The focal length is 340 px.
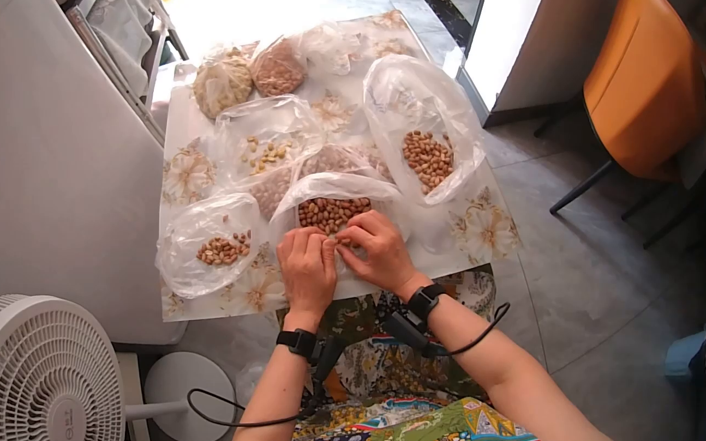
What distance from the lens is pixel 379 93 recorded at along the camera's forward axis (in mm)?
574

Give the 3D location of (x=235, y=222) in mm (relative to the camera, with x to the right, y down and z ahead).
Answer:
(-192, 5, 529)

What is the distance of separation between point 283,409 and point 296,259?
0.679ft

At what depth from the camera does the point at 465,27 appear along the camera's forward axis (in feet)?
4.990

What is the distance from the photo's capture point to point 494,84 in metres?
1.249

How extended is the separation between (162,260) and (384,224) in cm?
33.3

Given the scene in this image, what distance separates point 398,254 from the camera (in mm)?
463

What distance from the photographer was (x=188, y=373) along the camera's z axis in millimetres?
874

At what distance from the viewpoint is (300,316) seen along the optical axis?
45.4 centimetres

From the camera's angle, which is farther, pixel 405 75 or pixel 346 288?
pixel 405 75

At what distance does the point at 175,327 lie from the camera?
88.1cm

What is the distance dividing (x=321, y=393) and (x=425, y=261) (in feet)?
0.916

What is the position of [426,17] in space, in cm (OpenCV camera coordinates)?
(42.3, -106.2, 151.9)

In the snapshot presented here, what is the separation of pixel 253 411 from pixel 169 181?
43.2cm

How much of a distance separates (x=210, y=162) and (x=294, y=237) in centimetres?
24.4

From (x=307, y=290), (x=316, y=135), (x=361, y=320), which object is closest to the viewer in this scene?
(x=307, y=290)

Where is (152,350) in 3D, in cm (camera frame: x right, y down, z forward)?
(-62.8, 43.9, 88.2)

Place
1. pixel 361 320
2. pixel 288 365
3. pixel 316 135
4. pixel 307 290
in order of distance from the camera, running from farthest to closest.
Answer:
1. pixel 361 320
2. pixel 316 135
3. pixel 307 290
4. pixel 288 365

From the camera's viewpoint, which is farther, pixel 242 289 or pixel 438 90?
pixel 438 90

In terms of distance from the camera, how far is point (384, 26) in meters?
0.715

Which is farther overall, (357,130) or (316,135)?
(357,130)

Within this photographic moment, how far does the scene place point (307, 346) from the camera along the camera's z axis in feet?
1.436

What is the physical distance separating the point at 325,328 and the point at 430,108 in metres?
0.450
